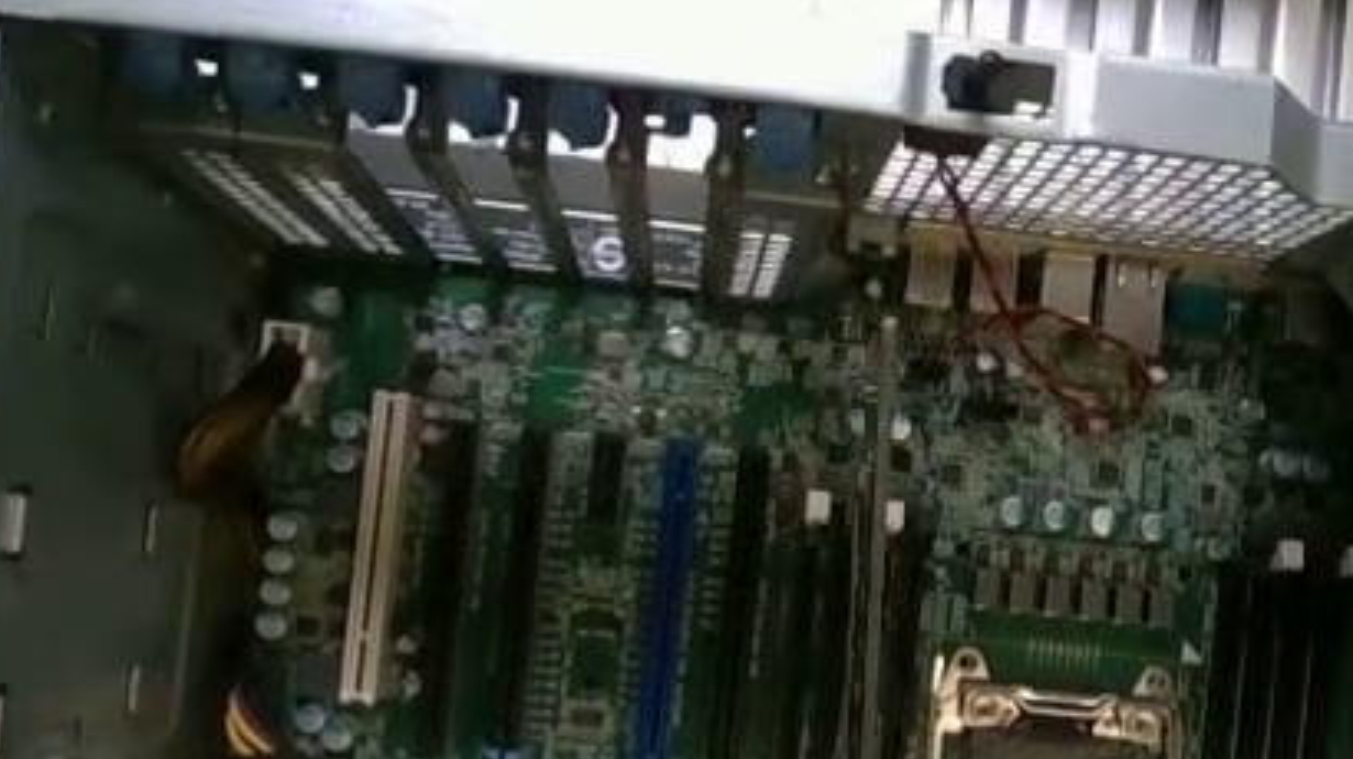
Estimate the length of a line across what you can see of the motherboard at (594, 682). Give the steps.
True span: about 26.8 cm
Endpoints: (252, 677), (1202, 693)
Span in pixels = sqrt((1202 - 252)^2 + (693 - 677)^2) = 950 px
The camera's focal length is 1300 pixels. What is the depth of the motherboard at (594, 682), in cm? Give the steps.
Distance from the camera = focal length * true span / span in pixels = 1300 * 26.8 / 950 = 36.7 cm
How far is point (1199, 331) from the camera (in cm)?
38.2
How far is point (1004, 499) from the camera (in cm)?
36.9
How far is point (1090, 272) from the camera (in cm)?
35.1
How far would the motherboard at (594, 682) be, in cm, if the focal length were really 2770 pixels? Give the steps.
Distance from the camera = focal length * true span / span in pixels = 2770 * 26.8 / 950 = 78.1 cm
